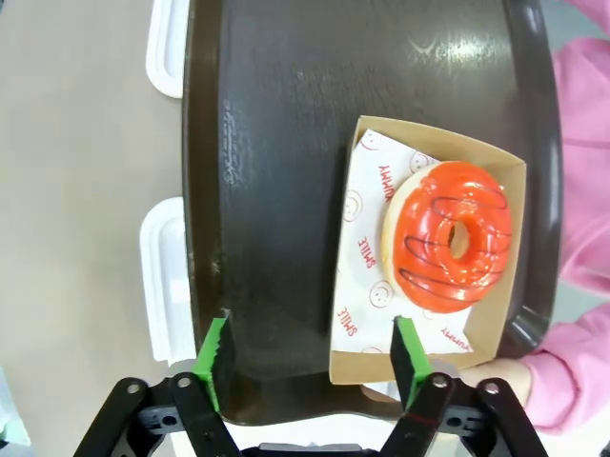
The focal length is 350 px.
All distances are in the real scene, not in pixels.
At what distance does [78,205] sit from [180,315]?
17.3 centimetres

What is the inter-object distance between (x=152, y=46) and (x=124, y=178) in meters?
0.15

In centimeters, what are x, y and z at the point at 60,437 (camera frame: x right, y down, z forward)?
(-35.5, 29.2, 34.7)

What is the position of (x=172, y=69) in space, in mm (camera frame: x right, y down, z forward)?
(-143, -179, 324)

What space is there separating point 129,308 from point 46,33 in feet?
1.20

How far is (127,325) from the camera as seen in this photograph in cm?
36.1

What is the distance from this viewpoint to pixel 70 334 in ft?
1.12

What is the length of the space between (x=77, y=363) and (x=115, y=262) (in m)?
0.15

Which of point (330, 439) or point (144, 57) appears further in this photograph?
point (330, 439)

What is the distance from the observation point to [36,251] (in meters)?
0.32

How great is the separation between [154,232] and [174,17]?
0.24m

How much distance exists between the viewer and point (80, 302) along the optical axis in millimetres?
343

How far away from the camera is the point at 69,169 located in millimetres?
324

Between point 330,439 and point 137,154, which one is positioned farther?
point 330,439

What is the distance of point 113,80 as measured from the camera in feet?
1.06

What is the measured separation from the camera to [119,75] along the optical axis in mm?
324

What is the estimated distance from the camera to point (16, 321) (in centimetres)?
32.1

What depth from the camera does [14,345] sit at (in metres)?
0.32

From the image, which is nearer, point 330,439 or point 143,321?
point 143,321

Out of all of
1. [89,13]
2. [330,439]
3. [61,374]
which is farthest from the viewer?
[330,439]

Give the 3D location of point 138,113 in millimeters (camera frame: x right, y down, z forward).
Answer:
(-185, -136, 337)

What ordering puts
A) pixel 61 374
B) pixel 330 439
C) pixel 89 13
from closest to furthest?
pixel 89 13 → pixel 61 374 → pixel 330 439

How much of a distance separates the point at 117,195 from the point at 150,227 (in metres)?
0.06
